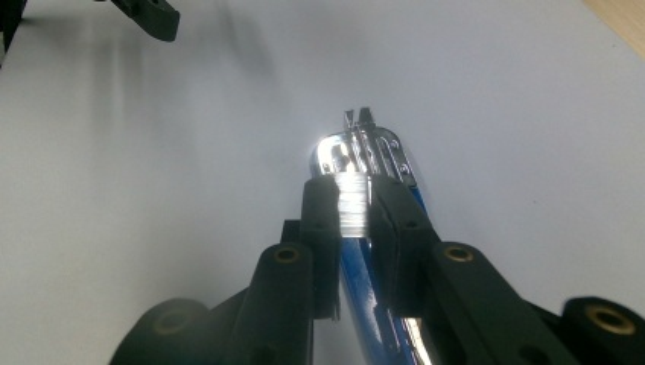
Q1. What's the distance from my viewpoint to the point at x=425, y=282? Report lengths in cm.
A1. Around 7.1 cm.

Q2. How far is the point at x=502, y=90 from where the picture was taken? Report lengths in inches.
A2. The camera is 9.5 in from the point at x=502, y=90.

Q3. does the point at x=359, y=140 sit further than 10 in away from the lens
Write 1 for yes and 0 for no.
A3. 0

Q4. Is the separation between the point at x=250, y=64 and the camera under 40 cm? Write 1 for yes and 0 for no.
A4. 1

